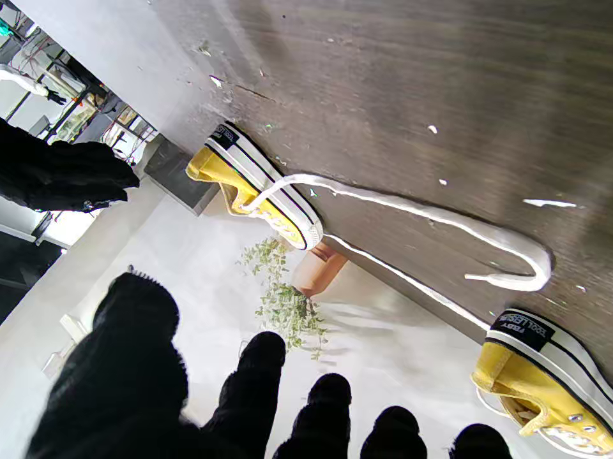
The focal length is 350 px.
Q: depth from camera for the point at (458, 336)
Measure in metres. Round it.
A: That's 0.49 metres.
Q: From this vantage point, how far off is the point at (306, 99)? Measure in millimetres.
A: Around 207 millimetres.
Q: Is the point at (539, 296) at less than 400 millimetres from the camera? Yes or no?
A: yes
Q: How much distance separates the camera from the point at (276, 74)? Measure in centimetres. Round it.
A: 21 centimetres or so.
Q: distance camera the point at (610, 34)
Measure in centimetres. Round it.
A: That's 7 centimetres.
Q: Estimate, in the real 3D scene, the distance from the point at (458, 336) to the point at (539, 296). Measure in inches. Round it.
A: That's roughly 12 inches.
